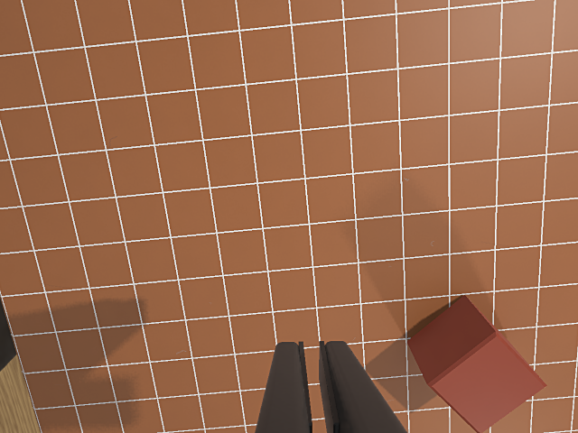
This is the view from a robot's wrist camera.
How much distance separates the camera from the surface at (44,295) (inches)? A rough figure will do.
8 in
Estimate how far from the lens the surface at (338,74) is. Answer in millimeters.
172 mm
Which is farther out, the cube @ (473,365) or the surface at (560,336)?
the surface at (560,336)
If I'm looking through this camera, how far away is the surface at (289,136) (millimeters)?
179 mm
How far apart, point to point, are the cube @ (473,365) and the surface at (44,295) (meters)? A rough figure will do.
0.17 m
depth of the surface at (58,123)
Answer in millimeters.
176 mm
